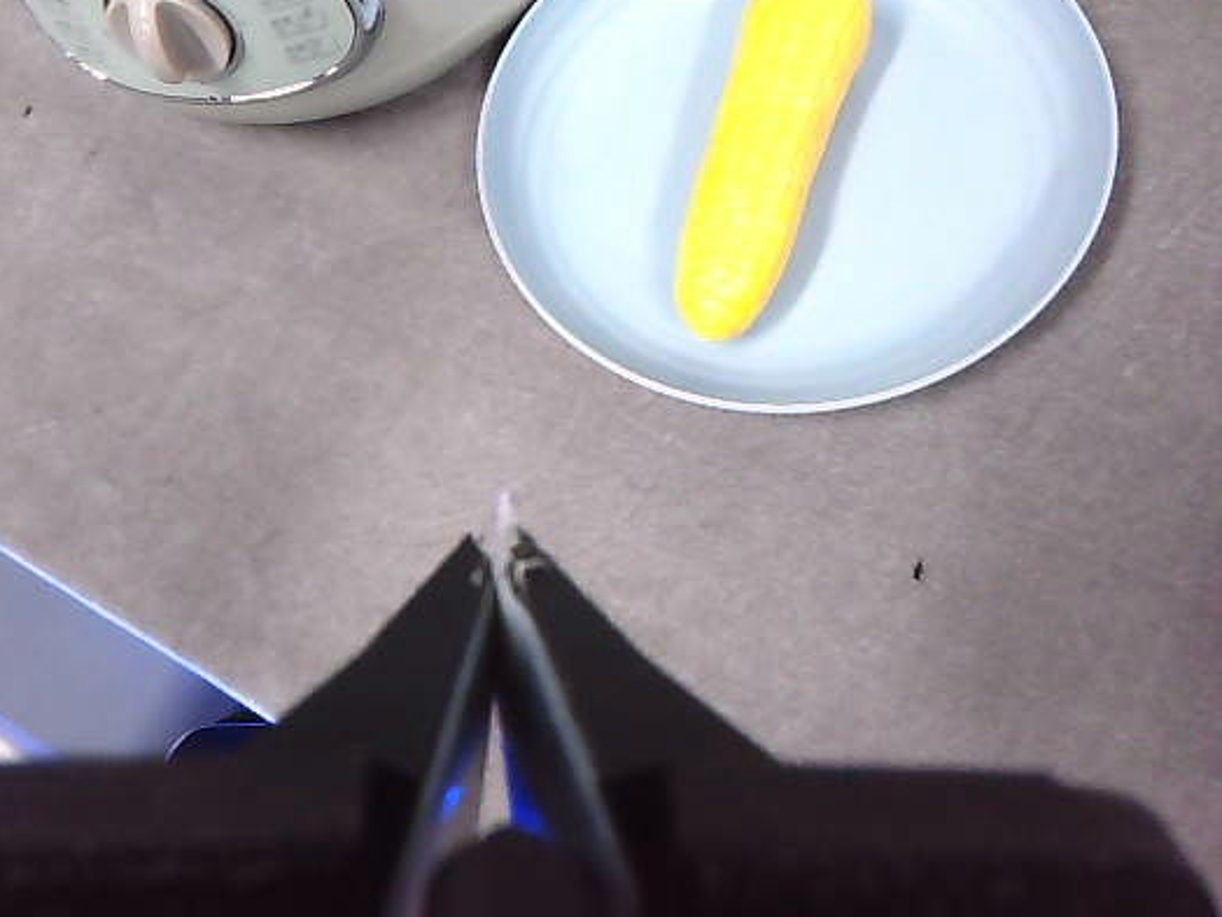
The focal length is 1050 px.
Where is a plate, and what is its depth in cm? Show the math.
Location: (996, 194)
Opposite edges: (476, 147), (1118, 147)
Span in the image = 1118 − 476 = 642 px
True span ≈ 20.3 cm
Depth = focal length × true span ÷ span in the image = 1050 × 20.3 ÷ 642 = 33.2 cm
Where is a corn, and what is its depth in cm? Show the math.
Location: (773, 145)
Opposite edges: (709, 132), (817, 168)
Span in the image = √((817 − 709)² + (168 − 132)²) = 114 px
True span ≈ 3.6 cm
Depth = focal length × true span ÷ span in the image = 1050 × 3.6 ÷ 114 = 33.2 cm
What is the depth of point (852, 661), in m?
0.305
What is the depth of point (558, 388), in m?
0.357
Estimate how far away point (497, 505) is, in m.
0.344
